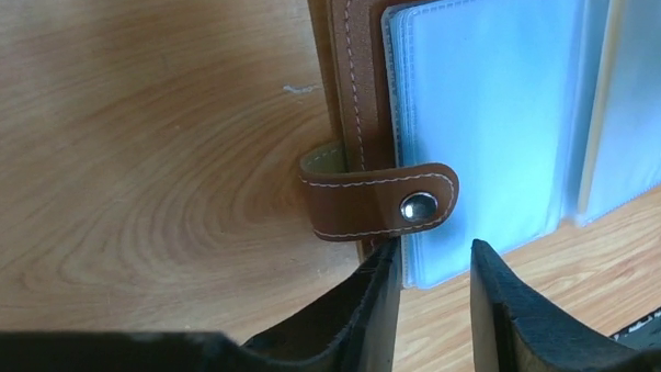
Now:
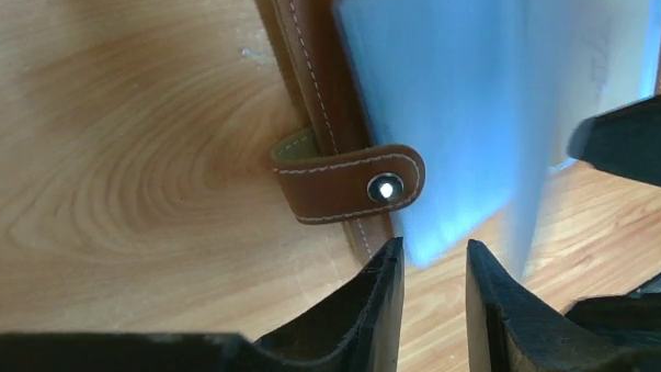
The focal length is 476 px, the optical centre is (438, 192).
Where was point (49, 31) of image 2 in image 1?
[94, 79]
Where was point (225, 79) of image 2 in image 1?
[266, 116]
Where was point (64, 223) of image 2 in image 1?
[110, 258]
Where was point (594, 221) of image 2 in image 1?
[638, 234]
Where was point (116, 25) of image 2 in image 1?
[158, 70]
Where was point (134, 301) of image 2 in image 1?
[177, 326]
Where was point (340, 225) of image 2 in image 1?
hidden
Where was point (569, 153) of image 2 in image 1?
moved
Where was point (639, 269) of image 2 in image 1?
out of view
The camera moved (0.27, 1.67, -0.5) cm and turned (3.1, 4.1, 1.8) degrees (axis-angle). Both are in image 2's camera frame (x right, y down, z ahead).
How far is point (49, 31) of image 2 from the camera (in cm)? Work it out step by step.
In image 1: (94, 79)
Lens distortion: small
With the camera's turn undone = (94, 79) rotated by (-3.1, -4.1, -1.8) degrees = (40, 112)
Disparity in y = 112 - 31 = 81 px
Pixels from centre = 112 - 192 = -80 px
Depth = (focal length · move down - pixels from centre · move ahead) / disparity = (476 · 1.67 - (-80) · (-0.5)) / 81 = (794.92 - 40) / 81 = 754.92 / 81 = 9.3 cm
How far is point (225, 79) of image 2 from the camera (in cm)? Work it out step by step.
In image 1: (266, 116)
Lens distortion: small
With the camera's turn undone = (266, 116) rotated by (-3.1, -4.1, -1.8) degrees = (226, 146)
Disparity in y = 146 - 79 = 67 px
Pixels from centre = 146 - 192 = -46 px
Depth = (focal length · move down - pixels from centre · move ahead) / disparity = (476 · 1.67 - (-46) · (-0.5)) / 67 = (794.92 - 23) / 67 = 771.92 / 67 = 11.5 cm
